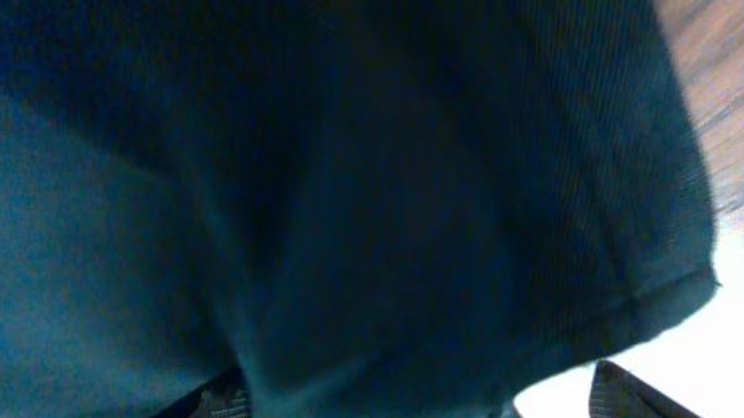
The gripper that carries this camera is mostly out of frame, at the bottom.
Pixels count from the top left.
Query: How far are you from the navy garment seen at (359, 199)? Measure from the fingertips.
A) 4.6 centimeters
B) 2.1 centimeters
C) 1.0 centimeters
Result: A) 4.6 centimeters
